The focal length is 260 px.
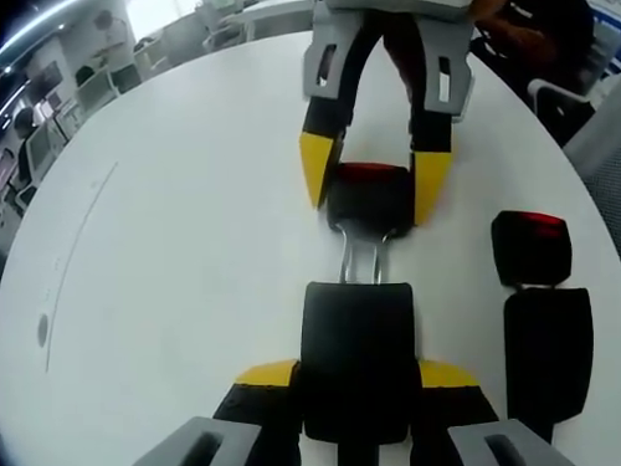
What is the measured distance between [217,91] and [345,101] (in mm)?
288

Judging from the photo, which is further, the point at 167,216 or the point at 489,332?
the point at 167,216

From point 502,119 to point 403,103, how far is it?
114 millimetres

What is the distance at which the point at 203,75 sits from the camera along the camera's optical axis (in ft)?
1.37

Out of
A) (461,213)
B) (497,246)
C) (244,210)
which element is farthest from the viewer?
(244,210)

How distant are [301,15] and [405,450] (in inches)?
105.57

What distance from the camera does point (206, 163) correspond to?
238mm

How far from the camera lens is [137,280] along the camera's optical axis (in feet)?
0.59

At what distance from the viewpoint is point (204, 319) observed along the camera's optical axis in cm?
15.2

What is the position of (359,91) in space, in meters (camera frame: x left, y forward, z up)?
(-0.051, 0.267, 0.163)

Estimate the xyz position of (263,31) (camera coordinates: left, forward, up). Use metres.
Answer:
(0.505, 1.847, 1.799)

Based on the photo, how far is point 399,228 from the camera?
5.94 inches

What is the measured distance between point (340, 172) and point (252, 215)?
0.07 meters

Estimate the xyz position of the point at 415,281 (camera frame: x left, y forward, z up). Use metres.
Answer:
(-0.060, 0.141, -0.028)

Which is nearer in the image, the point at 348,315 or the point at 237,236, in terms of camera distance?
the point at 348,315

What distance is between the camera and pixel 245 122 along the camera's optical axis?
0.27 meters

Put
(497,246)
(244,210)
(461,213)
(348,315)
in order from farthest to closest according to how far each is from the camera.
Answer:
(244,210), (461,213), (497,246), (348,315)

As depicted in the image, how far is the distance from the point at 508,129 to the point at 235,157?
0.28m

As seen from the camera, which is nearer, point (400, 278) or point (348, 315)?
point (348, 315)

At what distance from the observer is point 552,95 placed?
434 mm

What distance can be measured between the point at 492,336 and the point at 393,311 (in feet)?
0.23

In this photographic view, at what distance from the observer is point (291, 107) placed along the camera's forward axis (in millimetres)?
266

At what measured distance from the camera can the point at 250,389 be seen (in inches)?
3.19
